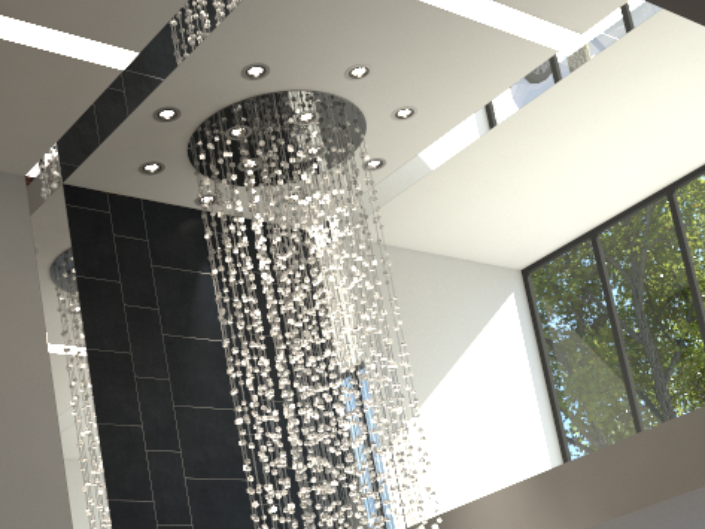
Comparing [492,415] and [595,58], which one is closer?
[595,58]

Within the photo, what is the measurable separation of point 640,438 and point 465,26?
292 cm

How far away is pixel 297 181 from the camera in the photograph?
898 centimetres

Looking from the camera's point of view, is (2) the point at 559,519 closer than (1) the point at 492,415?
Yes

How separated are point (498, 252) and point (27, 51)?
17.8ft

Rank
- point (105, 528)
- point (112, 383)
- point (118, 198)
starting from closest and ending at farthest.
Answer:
point (105, 528), point (112, 383), point (118, 198)

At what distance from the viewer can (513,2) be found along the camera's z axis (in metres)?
8.65

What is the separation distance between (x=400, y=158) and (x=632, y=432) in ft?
11.0

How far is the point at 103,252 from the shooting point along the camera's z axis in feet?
31.5

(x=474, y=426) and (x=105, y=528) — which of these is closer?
(x=105, y=528)

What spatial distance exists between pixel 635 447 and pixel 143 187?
411 centimetres

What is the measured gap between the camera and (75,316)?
9191mm

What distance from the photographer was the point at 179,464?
920 centimetres

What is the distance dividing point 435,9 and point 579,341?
4518 mm

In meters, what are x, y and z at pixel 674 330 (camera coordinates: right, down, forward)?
(2.80, 0.58, 11.33)

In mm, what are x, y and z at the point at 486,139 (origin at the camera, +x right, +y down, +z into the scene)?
(1022, -917, 10228)

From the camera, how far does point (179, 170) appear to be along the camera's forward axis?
32.1 ft

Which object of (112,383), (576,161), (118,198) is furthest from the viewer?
(576,161)

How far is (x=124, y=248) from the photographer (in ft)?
32.0

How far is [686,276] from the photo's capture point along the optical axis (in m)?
11.3

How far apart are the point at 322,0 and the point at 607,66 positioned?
2.39m

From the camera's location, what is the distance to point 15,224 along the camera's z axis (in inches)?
363

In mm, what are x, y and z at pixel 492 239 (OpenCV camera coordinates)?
(1269, -203, 11970)
